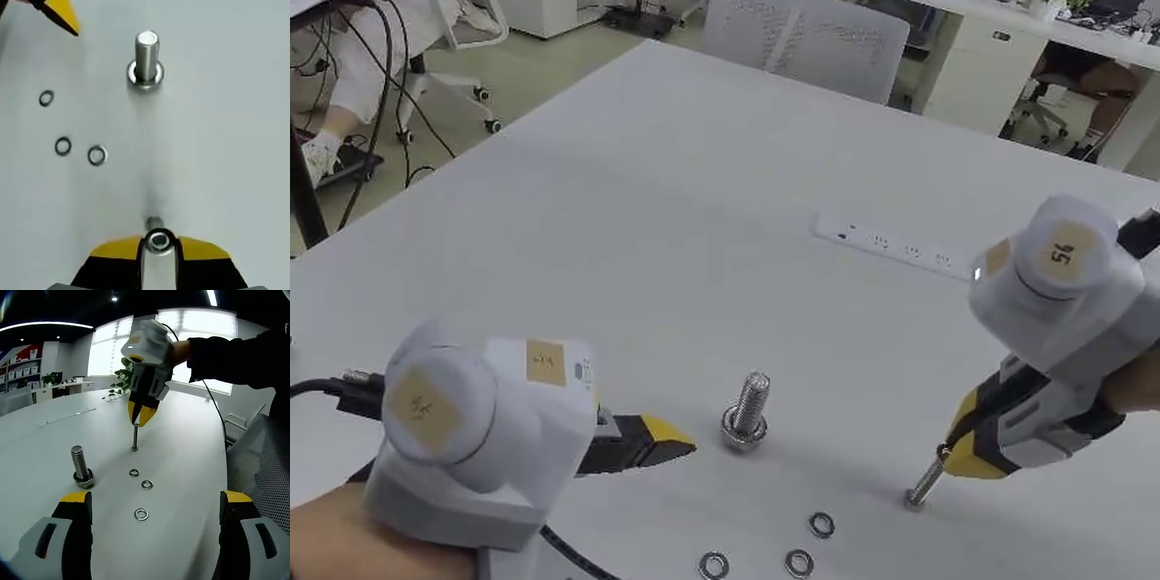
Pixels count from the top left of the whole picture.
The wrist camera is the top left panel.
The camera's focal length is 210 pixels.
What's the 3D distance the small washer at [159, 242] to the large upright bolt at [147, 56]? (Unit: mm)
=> 137 millimeters
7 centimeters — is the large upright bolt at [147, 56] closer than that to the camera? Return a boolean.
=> False
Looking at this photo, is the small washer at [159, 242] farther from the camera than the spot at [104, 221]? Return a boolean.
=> False
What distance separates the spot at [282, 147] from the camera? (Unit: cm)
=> 20.1 centimeters
